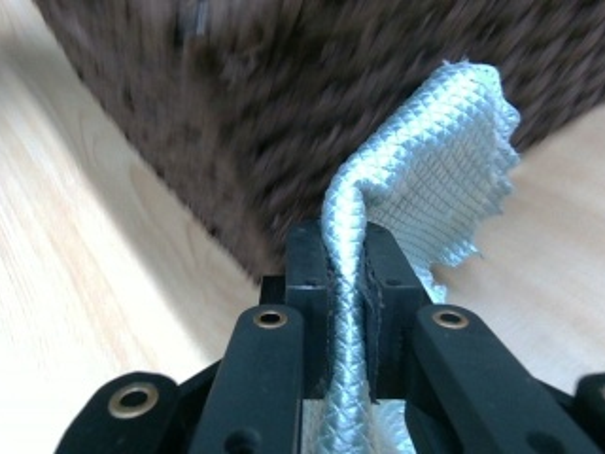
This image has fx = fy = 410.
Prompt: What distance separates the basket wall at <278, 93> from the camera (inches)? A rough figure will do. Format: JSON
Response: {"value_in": 3}

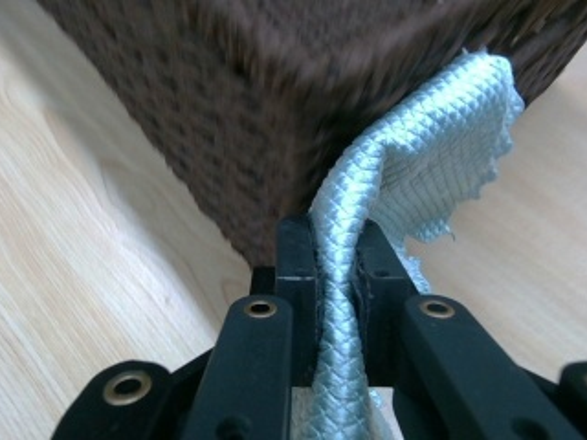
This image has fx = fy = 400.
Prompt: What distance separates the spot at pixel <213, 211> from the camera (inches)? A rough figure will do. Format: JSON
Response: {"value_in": 7}

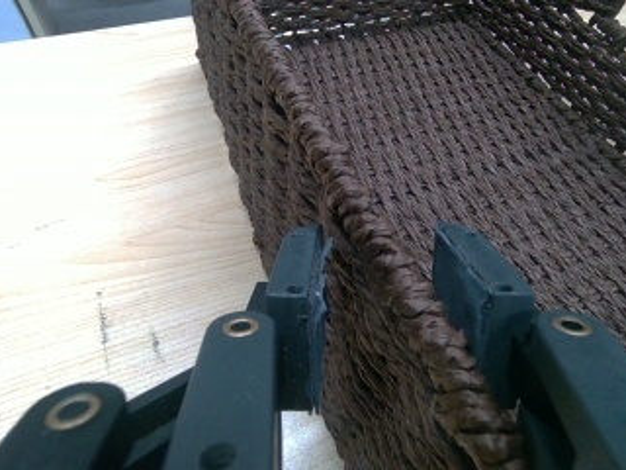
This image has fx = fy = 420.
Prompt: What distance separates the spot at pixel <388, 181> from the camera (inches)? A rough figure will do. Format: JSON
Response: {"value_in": 10}

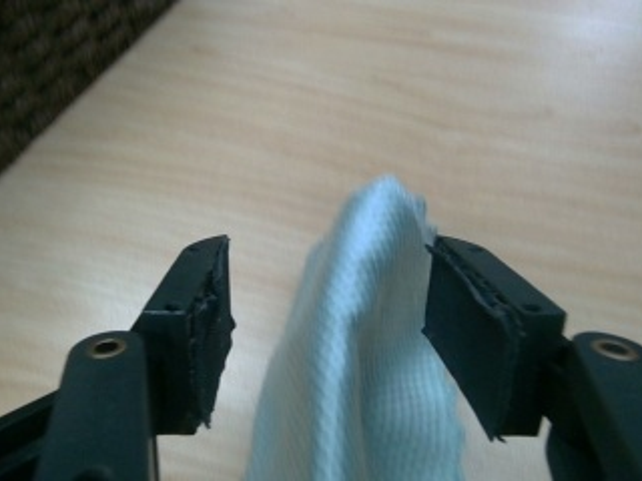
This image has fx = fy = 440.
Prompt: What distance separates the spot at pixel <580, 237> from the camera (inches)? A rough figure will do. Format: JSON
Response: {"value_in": 8}

